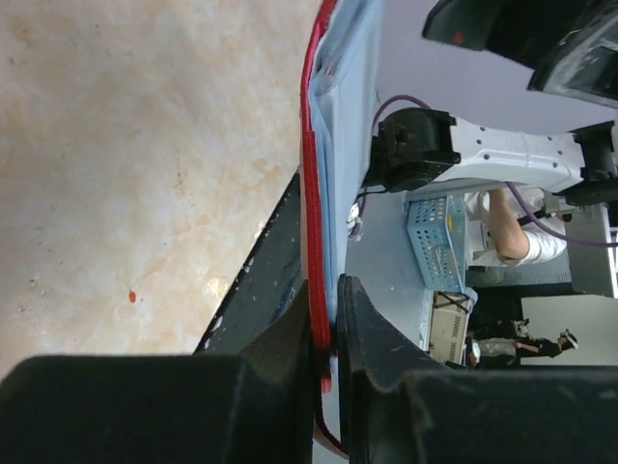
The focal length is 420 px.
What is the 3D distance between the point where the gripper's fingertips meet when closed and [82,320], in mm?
155

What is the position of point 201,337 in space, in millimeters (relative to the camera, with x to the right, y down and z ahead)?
(-77, 77, 307)

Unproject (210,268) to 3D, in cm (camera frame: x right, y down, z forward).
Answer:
(-7.4, 2.8, 32.5)

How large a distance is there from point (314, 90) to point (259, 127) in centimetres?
28.6

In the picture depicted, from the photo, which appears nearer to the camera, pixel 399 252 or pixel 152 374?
pixel 152 374

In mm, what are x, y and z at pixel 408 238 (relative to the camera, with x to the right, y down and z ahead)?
(212, 13, 870)

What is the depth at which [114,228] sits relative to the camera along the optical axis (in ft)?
0.829

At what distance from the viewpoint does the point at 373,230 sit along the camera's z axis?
26.44 inches

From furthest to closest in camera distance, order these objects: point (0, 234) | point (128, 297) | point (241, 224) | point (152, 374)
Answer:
point (241, 224) → point (128, 297) → point (0, 234) → point (152, 374)

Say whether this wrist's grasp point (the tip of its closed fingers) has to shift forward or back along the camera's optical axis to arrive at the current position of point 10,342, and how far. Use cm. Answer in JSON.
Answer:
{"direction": "forward", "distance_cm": 4.8}

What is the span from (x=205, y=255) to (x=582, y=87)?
260 mm

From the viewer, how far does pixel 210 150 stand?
340mm

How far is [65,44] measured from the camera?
237mm

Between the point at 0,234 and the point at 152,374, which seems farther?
the point at 0,234

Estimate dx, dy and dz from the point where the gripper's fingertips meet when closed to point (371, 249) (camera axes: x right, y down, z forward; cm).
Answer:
(9.0, 0.9, 50.3)

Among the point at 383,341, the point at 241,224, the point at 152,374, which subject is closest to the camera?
the point at 152,374

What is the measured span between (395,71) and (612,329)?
4226mm

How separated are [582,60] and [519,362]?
4.051m

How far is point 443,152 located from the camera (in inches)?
17.69

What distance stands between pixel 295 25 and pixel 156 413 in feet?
1.788

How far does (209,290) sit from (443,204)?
0.644m

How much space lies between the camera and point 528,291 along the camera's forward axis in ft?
13.080

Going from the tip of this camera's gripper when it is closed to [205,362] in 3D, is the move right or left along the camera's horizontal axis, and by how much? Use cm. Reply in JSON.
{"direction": "left", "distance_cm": 1.9}

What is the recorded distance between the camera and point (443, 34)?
0.682ft

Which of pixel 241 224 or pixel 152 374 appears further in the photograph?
pixel 241 224

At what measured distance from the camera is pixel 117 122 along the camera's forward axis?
26.3 cm

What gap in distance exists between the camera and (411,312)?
82.0cm
